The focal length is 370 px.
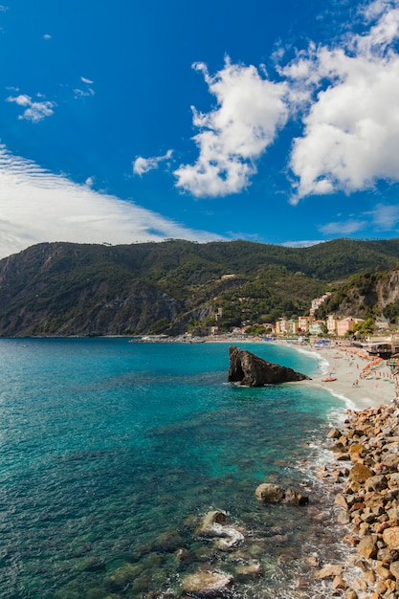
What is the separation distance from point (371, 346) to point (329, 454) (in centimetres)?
5697

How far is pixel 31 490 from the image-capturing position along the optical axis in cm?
1734

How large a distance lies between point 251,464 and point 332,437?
7.34 m

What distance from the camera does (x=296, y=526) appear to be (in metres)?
13.6

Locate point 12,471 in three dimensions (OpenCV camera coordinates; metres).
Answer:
(-10.13, 9.32, 19.84)

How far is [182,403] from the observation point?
36938 millimetres

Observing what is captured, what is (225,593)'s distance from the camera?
10.1 m

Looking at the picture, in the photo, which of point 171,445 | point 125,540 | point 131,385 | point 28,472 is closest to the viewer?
point 125,540

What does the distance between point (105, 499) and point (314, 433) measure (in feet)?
49.4

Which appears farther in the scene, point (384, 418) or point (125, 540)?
point (384, 418)

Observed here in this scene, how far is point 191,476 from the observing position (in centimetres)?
1844

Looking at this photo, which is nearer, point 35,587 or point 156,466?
point 35,587

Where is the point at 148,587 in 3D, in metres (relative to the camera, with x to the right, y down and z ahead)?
(-1.44, 8.19, 10.41)

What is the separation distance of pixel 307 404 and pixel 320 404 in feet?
3.95

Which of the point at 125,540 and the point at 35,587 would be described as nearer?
the point at 35,587

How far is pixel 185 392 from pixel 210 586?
108 ft

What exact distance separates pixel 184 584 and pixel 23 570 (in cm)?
524

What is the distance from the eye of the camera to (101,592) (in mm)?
10273

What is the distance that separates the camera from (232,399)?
3838cm

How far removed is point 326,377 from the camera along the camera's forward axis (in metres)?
51.4

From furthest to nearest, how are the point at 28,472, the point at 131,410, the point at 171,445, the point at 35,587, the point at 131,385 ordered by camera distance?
the point at 131,385 → the point at 131,410 → the point at 171,445 → the point at 28,472 → the point at 35,587

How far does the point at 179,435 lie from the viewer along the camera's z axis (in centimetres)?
2567

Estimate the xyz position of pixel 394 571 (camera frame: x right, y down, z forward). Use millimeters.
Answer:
(5427, 7568, 10164)
